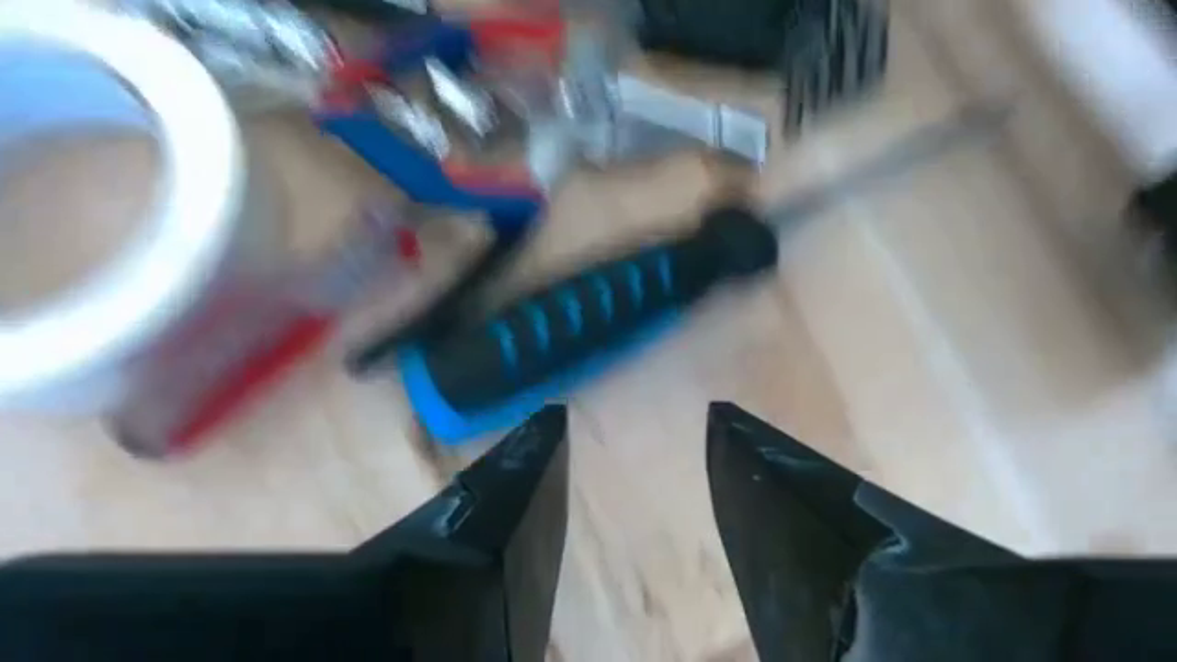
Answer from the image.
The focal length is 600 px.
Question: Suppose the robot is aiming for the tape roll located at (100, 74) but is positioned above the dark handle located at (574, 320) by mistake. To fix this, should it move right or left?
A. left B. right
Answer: A

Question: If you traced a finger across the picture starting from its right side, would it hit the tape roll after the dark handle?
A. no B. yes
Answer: B

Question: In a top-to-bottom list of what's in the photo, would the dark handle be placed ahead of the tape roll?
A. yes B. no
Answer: B

